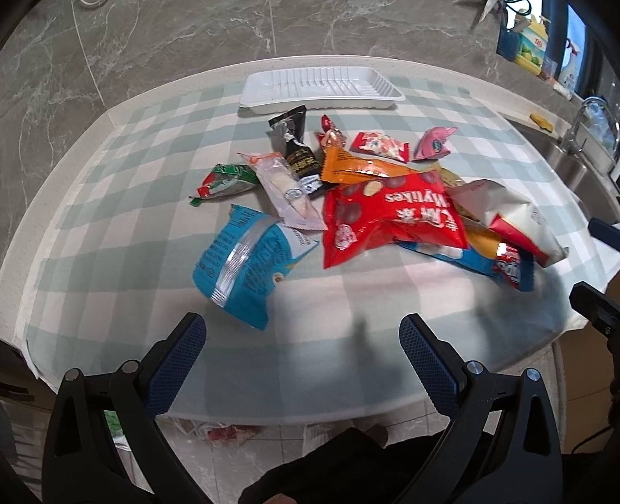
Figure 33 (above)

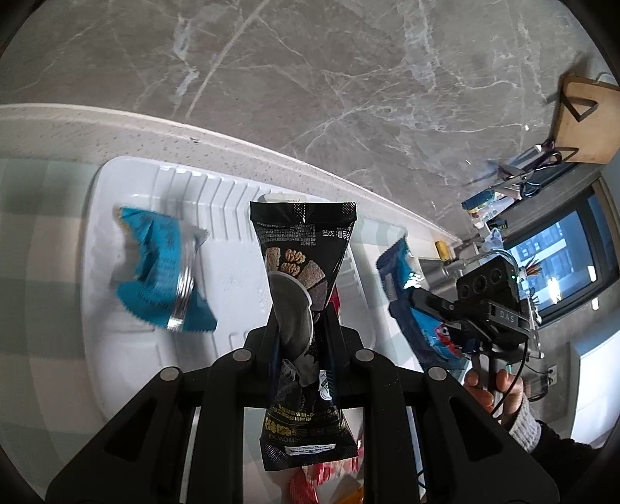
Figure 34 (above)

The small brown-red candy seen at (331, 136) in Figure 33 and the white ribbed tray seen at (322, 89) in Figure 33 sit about 0.24 m from each other.
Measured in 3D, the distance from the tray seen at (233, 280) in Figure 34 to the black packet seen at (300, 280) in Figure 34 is 0.13 m.
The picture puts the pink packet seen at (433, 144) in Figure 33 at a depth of 0.25 m.
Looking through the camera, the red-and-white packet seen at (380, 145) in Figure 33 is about 0.26 m away.
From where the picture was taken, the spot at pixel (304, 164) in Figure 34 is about 0.26 m away.
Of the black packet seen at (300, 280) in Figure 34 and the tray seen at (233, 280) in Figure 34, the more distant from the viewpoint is the tray.
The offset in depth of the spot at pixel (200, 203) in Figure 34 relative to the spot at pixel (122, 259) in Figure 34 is 0.07 m.
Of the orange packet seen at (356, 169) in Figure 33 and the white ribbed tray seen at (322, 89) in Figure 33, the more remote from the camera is the white ribbed tray.
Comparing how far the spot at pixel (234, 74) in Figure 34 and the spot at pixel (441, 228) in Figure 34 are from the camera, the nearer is the spot at pixel (234, 74) in Figure 34.
